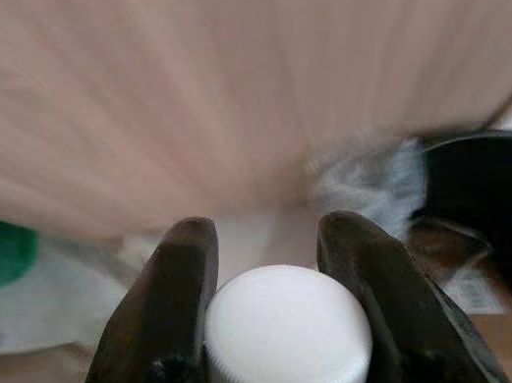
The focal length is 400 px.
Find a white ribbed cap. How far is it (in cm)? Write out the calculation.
Location: (287, 347)
Edges: (206, 350), (371, 350)
Size in pixels = 371 − 206 = 165 px
Physical size ≈ 2.6 cm
Depth = focal length × physical size / size in pixels = 400 × 2.6 / 165 = 6.3 cm
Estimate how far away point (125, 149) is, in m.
0.355
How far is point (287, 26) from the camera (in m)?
0.244
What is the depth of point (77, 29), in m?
0.210
